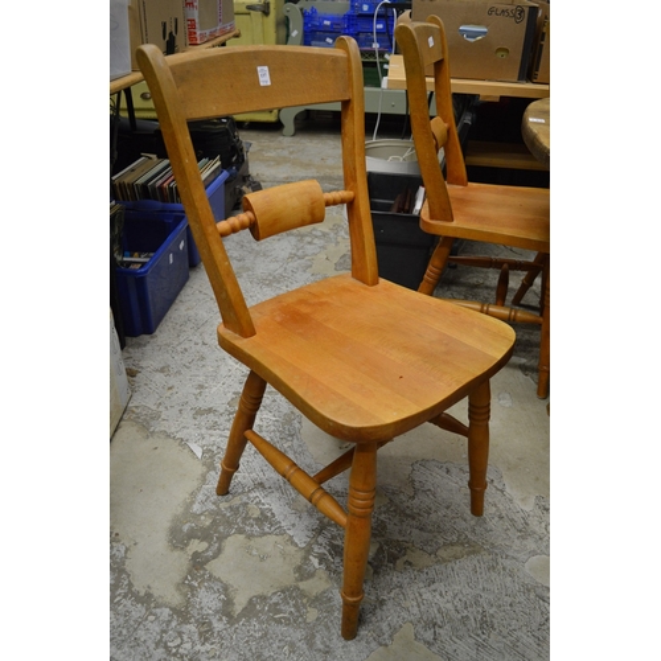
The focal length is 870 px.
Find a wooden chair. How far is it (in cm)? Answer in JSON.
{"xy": [339, 317], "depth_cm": 144.0}
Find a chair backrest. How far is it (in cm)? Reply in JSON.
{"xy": [262, 93], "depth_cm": 133.4}
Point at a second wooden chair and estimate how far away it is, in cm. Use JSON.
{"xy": [467, 196], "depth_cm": 198.5}
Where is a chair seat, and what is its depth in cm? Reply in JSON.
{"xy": [366, 353], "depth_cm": 135.2}
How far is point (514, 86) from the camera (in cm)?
229.4
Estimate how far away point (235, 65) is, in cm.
129.9
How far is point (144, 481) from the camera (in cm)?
170.5
